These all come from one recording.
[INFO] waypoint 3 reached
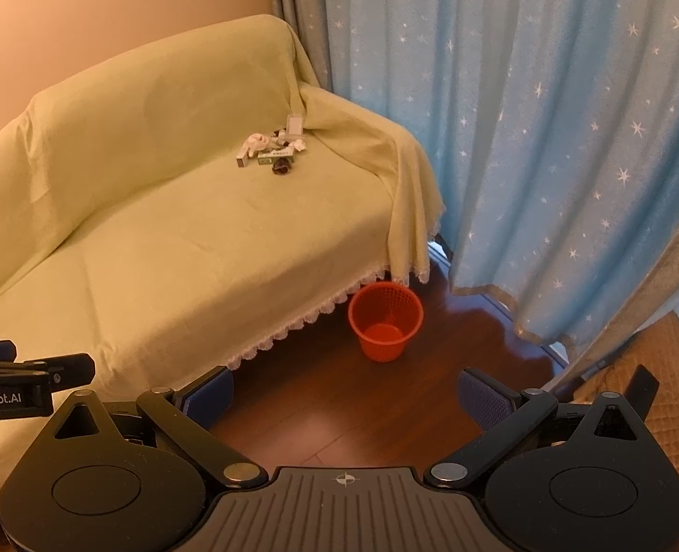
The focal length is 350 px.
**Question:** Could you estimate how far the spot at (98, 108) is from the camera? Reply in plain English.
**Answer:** Maybe 75.5 cm.

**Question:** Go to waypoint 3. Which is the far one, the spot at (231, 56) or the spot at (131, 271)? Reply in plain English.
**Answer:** The spot at (231, 56) is more distant.

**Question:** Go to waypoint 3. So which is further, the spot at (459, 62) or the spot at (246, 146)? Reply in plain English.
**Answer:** Farther: the spot at (246, 146)

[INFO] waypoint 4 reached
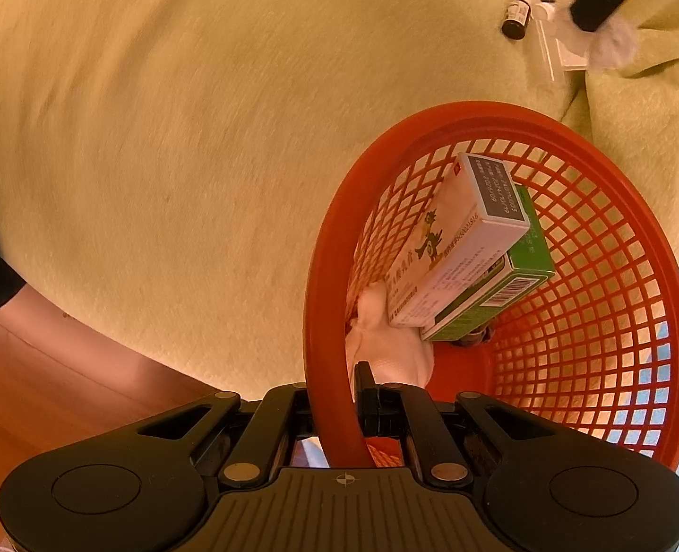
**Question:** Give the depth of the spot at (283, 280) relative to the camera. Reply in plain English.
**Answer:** Depth: 30.2 cm.

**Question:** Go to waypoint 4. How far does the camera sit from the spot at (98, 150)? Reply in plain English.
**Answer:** Its depth is about 23.0 cm.

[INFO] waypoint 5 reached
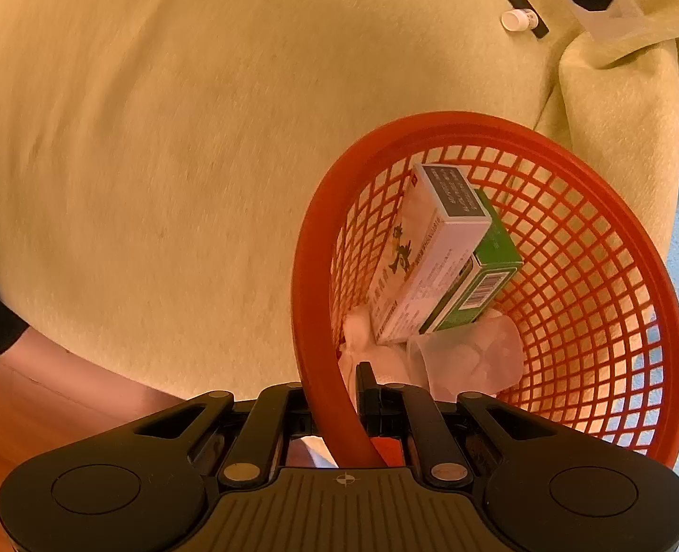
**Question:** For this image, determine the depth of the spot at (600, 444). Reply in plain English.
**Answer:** The camera is 5.4 cm from the spot at (600, 444).

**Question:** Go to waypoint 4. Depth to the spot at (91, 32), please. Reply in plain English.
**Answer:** It's 19.9 cm away.

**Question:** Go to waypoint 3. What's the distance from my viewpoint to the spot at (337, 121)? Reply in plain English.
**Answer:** It's roughly 101.3 cm from the lens.

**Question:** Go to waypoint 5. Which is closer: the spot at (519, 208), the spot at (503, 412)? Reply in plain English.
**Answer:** the spot at (503, 412)

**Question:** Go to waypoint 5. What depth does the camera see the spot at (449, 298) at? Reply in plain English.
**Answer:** I'd say 17.8 cm.

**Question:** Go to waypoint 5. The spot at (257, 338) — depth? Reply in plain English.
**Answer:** About 29.1 cm from the camera.

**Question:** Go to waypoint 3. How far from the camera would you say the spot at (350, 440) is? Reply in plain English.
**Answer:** Roughly 88.5 cm from the viewpoint.

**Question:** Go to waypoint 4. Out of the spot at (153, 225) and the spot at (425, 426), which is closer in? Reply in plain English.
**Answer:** Closer: the spot at (425, 426)

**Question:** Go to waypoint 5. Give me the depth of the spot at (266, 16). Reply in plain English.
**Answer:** Roughly 24.0 cm from the viewpoint.

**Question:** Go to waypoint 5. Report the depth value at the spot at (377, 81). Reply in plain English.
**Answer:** It's about 28.3 cm away.

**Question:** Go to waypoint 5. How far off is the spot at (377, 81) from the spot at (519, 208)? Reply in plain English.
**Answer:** Estimated: 17.3 cm.

